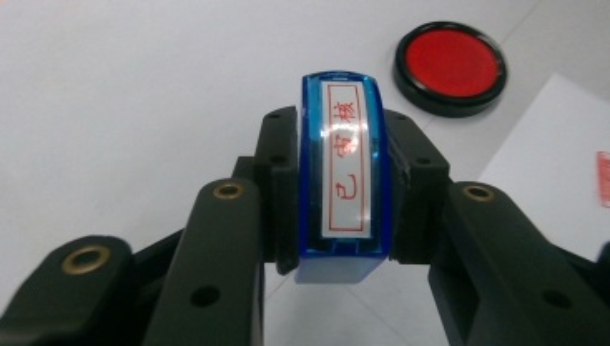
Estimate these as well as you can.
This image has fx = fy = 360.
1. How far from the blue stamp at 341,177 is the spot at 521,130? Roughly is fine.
That's roughly 167 millimeters.
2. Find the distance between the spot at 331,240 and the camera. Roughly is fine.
The depth is 94 millimeters.
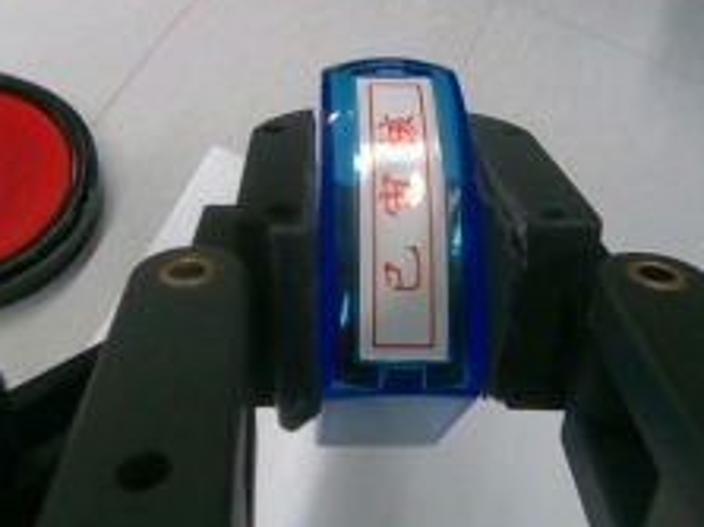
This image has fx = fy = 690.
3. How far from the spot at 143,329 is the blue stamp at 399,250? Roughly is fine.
That's roughly 38 millimeters.
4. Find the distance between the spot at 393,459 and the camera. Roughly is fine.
The depth is 171 millimeters.
